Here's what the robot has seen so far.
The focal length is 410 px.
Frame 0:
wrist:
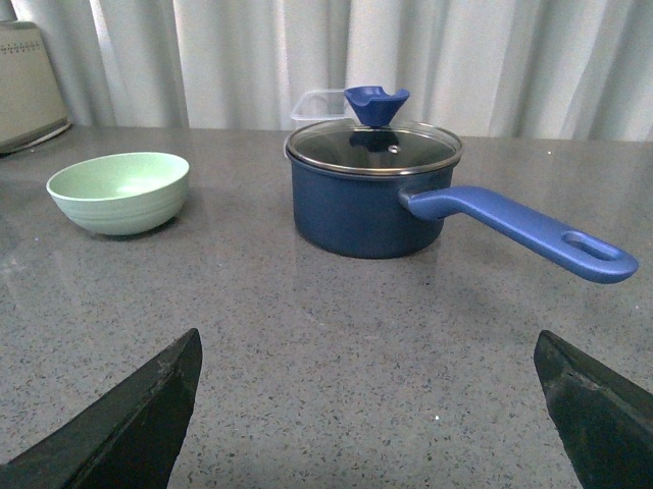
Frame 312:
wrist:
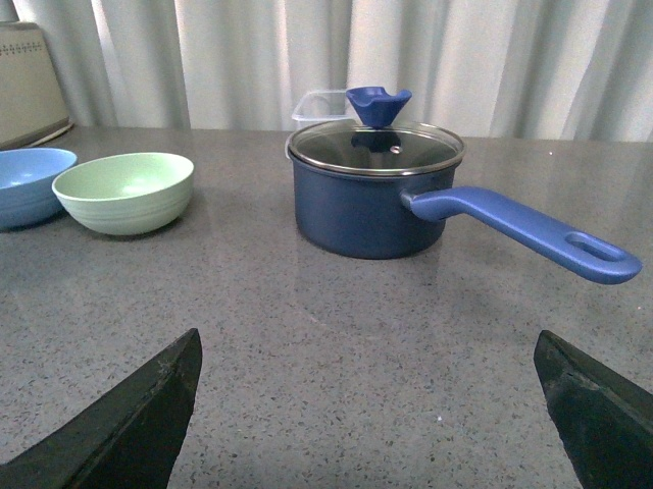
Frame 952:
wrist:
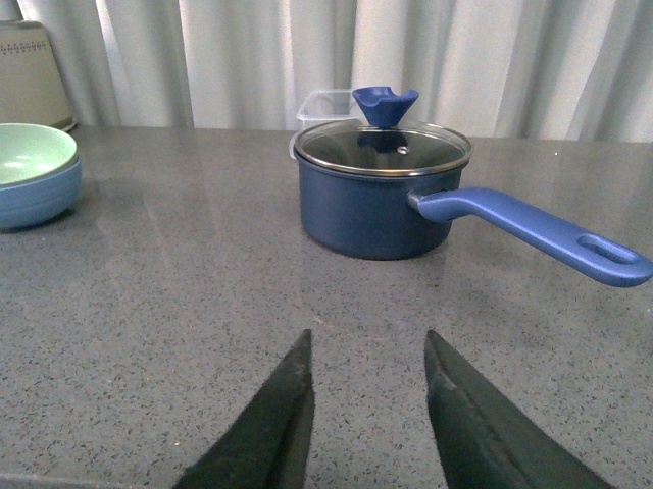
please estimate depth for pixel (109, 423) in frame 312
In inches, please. about 2.7 inches
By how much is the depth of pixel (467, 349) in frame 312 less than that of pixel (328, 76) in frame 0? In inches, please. 18.2 inches
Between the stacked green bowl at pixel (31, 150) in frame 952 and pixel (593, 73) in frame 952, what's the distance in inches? about 33.6 inches
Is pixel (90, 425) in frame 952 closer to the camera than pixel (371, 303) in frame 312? yes
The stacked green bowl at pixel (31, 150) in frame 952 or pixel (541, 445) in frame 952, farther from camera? the stacked green bowl at pixel (31, 150) in frame 952
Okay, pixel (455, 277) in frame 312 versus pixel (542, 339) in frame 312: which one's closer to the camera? pixel (542, 339) in frame 312
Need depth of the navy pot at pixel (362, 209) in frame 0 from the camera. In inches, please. about 14.0 inches
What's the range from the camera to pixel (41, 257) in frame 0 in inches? about 15.4 inches
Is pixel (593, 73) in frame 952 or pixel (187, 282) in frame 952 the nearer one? pixel (187, 282) in frame 952
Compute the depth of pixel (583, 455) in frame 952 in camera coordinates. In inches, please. about 8.6 inches
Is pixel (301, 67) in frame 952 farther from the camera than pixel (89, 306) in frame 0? yes
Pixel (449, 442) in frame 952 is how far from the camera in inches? about 3.3 inches
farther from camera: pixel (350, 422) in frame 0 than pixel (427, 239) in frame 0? no
